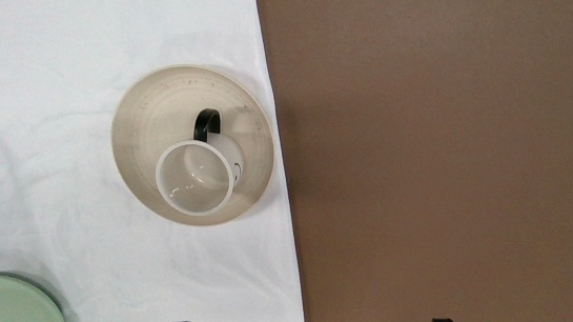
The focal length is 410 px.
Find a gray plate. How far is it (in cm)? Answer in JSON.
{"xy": [142, 119], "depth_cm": 56.2}
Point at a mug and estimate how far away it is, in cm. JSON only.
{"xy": [195, 179], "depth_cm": 58.1}
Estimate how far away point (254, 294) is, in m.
0.646
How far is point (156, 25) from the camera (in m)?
0.533
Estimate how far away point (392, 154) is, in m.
0.582
